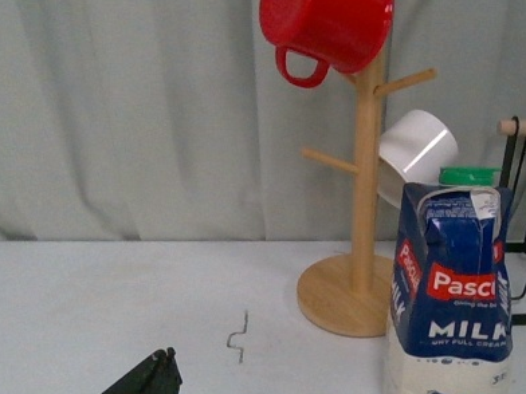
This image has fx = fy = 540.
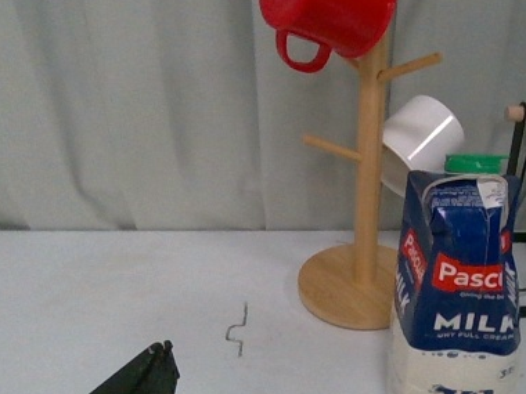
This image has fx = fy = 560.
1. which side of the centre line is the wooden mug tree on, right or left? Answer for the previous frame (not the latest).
right
